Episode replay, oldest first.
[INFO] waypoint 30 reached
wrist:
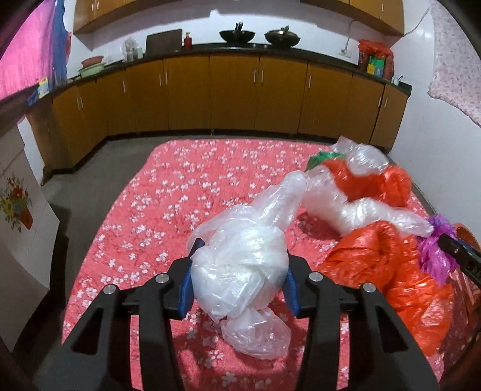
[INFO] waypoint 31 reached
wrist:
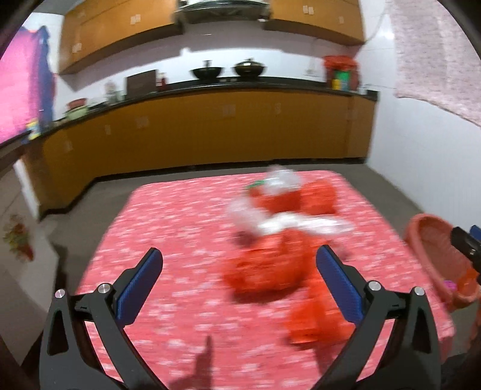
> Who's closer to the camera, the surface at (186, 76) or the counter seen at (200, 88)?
counter seen at (200, 88)
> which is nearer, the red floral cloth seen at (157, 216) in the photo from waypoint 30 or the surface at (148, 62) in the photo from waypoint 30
red floral cloth seen at (157, 216) in the photo from waypoint 30
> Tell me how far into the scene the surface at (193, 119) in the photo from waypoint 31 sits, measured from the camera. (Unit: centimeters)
141.5
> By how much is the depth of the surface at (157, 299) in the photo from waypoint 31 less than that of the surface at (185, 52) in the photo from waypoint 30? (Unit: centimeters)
86.7
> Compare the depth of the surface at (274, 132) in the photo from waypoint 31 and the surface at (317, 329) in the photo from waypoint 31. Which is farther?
surface at (274, 132) in the photo from waypoint 31
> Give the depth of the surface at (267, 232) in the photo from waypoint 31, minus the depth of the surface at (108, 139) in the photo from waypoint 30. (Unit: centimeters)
-130.4
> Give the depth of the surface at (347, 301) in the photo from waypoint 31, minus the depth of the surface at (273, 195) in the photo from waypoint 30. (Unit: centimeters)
-4.5
